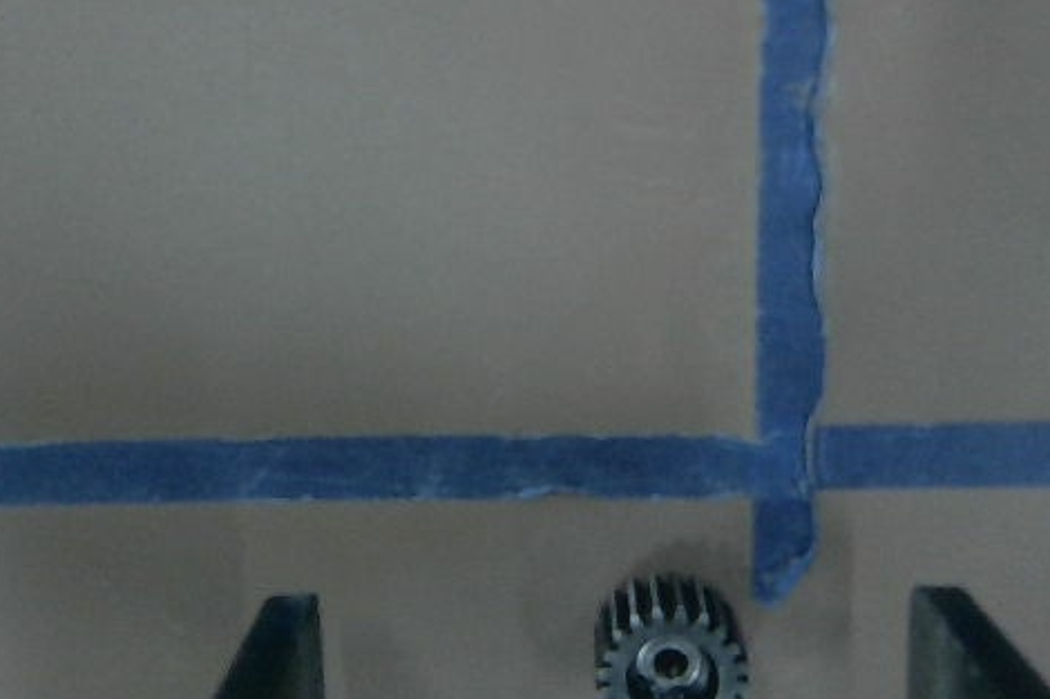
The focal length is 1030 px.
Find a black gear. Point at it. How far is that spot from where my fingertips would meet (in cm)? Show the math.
Where the fingertips would meet: at (608, 618), depth ≈ 16.0 cm
Black gear: at (673, 680), depth ≈ 15.1 cm
Forward = object depth − fingertip depth = 15.1 − 16.0 = -0.9 cm
Right of the fingertips ≈ 0.9 cm
Down from the fingertips ≈ 0.6 cm
Distance = √(forward² + right² + down²) = √((-0.9)² + 0.9² + 0.6²) = 1.4 cm
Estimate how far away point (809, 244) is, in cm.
14.4
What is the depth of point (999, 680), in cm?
12.0
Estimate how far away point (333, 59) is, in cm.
14.2
